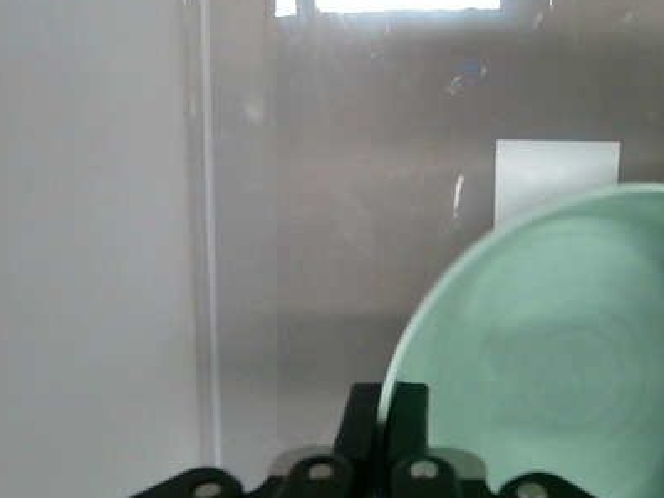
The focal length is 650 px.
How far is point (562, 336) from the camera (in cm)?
19.7
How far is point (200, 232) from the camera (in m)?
0.202
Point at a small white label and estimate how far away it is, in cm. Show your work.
Location: (537, 171)
Edge pixels: (497, 182), (614, 182)
Apparent size = 614 - 497 = 117 px
True size ≈ 3.4 cm
Depth = focal length * true size / apparent size = 650 * 3.4 / 117 = 18.9 cm
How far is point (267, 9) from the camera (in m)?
0.186
